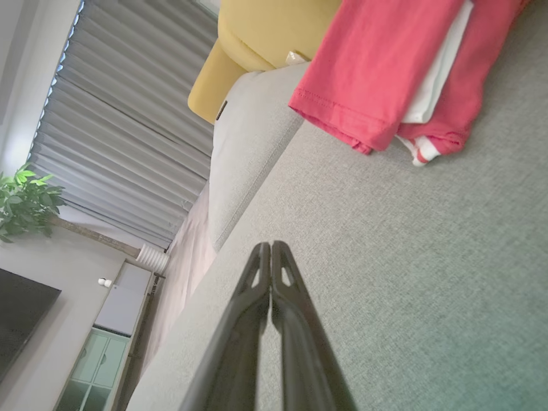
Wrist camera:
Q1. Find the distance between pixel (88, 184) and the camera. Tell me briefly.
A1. That's 3.75 m.

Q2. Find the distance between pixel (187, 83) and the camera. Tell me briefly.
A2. That's 3.53 m.

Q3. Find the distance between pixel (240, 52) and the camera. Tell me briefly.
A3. That's 1.76 m.

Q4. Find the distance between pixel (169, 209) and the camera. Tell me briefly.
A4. That's 4.10 m.

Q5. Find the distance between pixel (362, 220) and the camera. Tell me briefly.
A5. That's 0.20 m.

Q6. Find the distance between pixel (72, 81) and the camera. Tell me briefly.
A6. That's 3.30 m.

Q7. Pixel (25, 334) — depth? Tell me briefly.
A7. That's 2.03 m.

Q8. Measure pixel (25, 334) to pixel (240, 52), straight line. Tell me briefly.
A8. Roughly 2.64 m.

